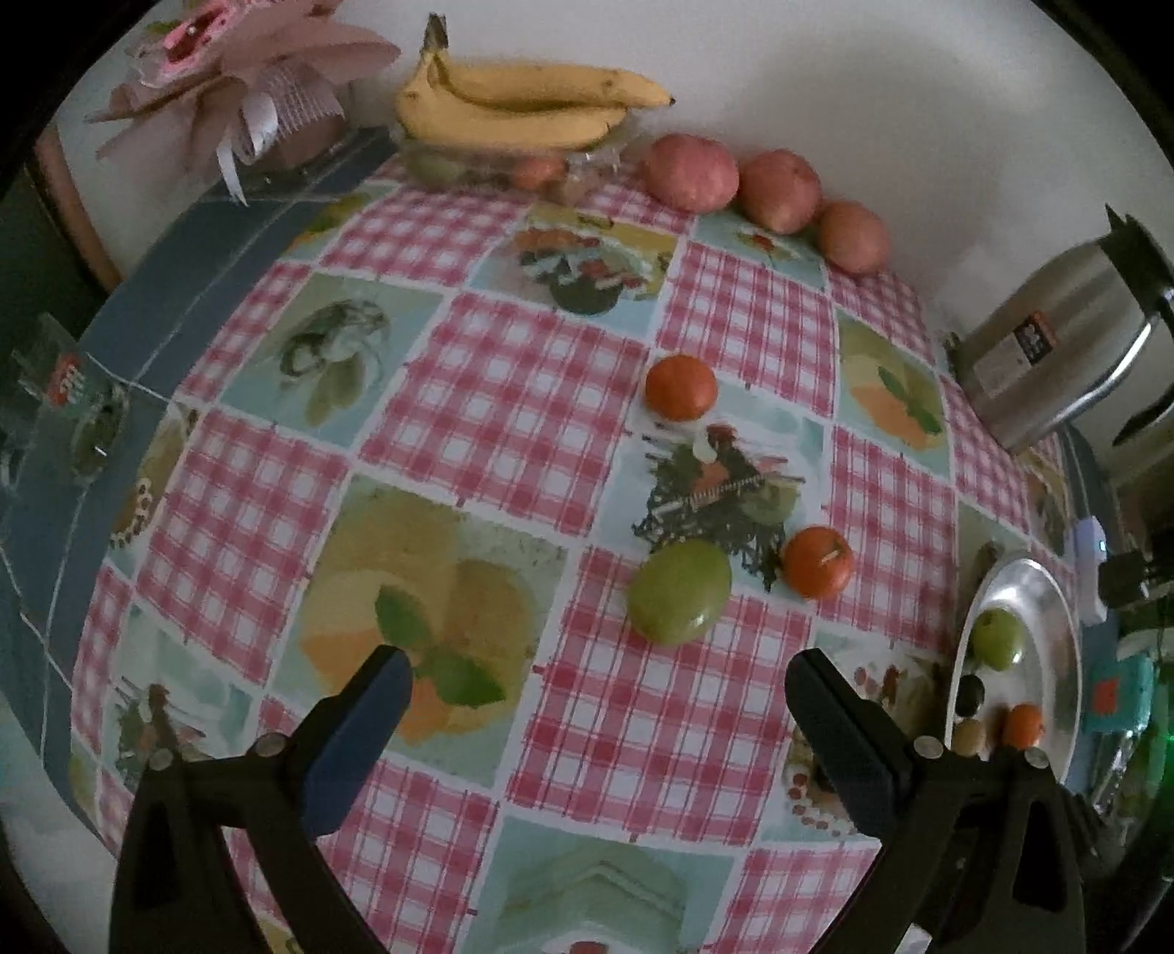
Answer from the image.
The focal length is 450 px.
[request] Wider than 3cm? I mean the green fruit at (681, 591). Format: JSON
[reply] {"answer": true}
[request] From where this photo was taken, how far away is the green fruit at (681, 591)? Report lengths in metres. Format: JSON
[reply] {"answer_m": 0.170}
